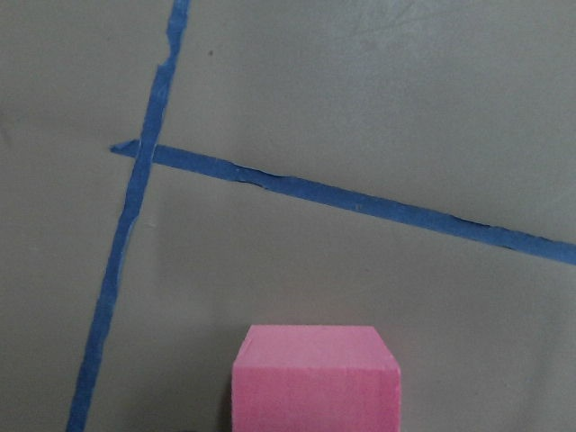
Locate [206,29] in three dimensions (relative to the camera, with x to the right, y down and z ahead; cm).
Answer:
(-4.3, -9.7, 21.7)

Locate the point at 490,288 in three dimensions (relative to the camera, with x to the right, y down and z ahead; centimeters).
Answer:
(10.2, 3.7, 21.1)

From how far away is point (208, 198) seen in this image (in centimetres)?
21.6

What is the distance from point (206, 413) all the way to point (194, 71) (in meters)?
0.178

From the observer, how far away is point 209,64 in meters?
0.217

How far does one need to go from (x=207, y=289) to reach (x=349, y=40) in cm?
14.8

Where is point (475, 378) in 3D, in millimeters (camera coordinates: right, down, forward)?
(95, 83, 211)

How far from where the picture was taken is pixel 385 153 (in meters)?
0.213

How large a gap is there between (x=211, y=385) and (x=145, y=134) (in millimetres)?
135

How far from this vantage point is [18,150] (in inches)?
8.66

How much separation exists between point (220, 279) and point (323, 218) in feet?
0.203

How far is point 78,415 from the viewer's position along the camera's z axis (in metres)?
0.217

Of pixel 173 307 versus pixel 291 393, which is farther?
pixel 173 307

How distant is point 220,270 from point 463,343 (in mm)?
129

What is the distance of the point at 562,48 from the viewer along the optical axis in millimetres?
211

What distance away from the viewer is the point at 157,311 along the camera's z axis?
21.6cm

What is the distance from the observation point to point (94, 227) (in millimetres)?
218

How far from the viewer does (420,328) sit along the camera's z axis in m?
0.212

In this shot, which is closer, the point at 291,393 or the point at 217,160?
the point at 291,393

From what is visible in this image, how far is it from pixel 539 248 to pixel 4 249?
0.910 feet
